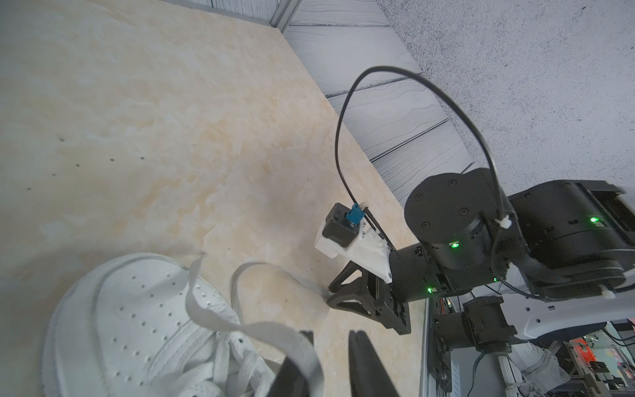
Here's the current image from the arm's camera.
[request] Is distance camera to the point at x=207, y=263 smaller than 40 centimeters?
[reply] yes
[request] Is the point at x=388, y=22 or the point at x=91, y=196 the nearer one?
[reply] point at x=91, y=196
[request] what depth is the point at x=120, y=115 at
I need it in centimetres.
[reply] 22.1
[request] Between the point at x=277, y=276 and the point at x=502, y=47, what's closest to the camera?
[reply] point at x=277, y=276
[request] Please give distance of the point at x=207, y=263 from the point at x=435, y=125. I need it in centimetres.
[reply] 61.0
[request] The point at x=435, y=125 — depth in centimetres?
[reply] 59.0
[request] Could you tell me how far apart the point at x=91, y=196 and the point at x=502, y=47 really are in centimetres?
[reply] 73.2
